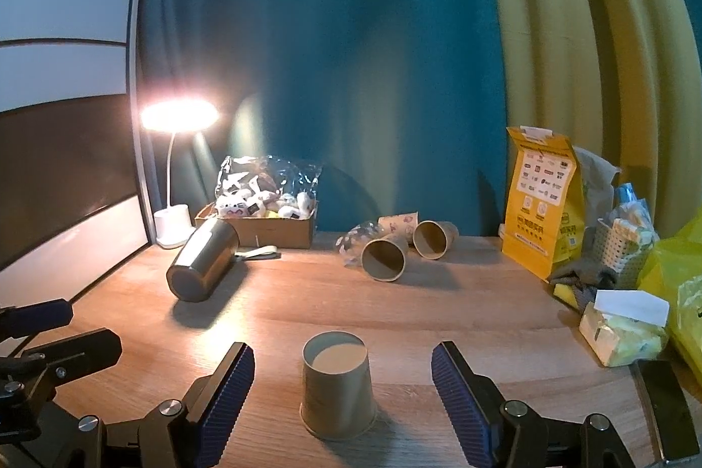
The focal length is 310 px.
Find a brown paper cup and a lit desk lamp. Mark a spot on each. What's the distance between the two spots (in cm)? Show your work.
Brown paper cup: pixel (336, 394), depth ≈ 22.5 cm
Lit desk lamp: pixel (175, 117), depth ≈ 51.2 cm
Offset across the image ≈ 52.0 cm
Depth offset = 51.2 - 22.5 = 28.7 cm
Total distance = sqrt(offset across the image^2 + depth offset^2) = sqrt(52.0^2 + 28.7^2) = 59.4 cm
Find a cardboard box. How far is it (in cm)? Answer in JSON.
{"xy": [261, 225], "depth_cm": 60.0}
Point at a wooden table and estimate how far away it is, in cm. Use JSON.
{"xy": [448, 296], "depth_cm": 45.1}
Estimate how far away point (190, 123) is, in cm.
56.2
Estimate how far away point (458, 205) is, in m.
0.658
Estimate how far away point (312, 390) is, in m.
0.232
